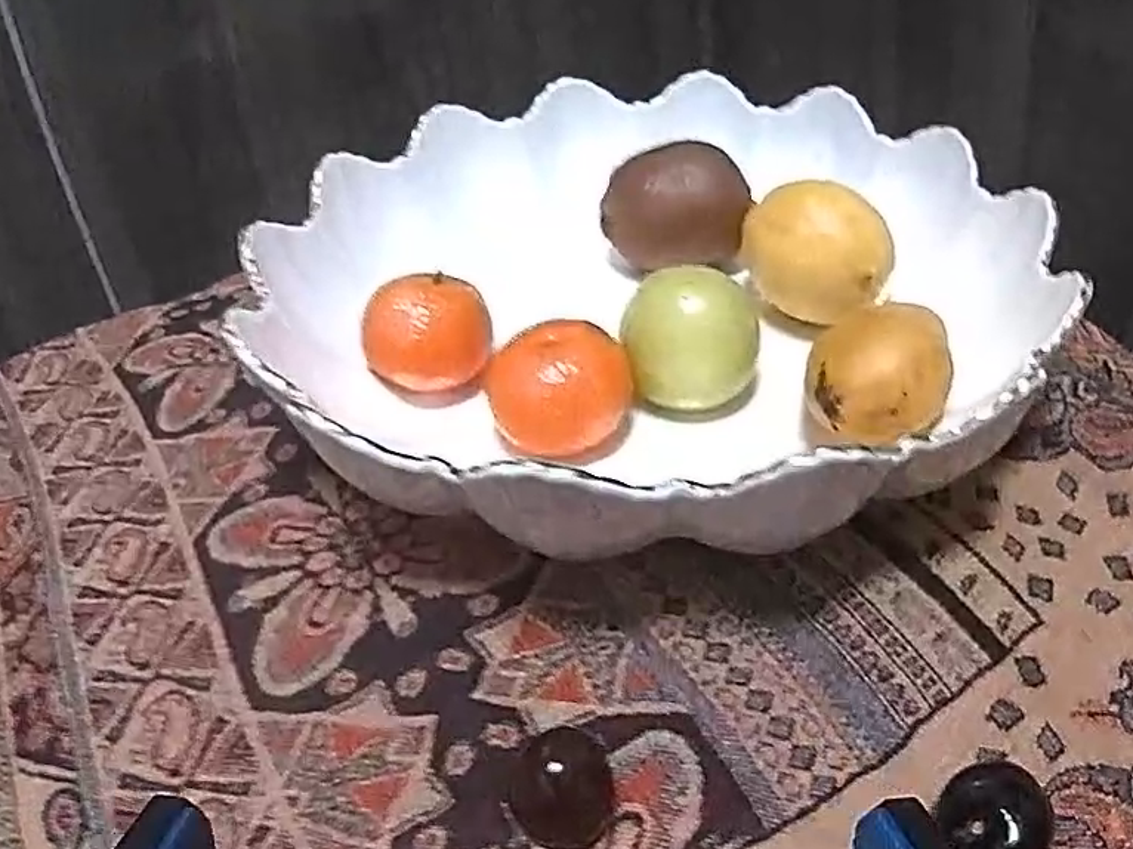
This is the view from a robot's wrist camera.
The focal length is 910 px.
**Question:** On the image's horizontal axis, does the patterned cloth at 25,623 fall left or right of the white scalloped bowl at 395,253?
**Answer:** left

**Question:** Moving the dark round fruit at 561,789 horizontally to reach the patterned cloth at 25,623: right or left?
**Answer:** left

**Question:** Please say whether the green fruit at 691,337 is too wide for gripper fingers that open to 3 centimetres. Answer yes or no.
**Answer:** yes

